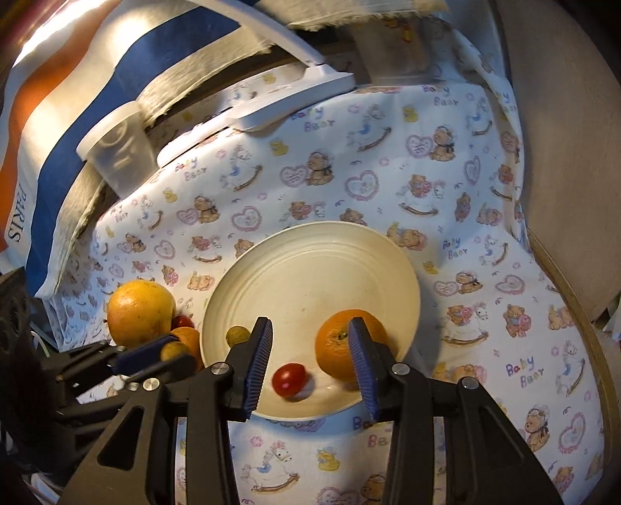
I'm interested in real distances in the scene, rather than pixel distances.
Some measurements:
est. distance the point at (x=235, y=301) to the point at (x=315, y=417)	0.152 m
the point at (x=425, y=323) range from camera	0.182 m
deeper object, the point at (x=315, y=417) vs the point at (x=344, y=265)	the point at (x=344, y=265)
